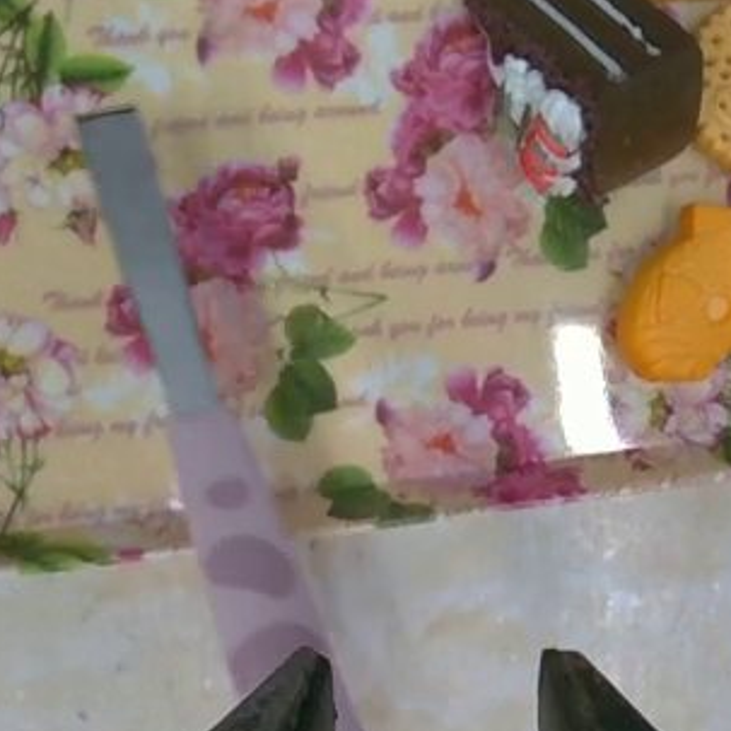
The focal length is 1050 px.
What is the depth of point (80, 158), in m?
0.275
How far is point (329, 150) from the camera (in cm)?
28.0
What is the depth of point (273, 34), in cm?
27.6
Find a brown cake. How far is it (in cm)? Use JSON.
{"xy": [592, 51], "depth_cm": 24.7}
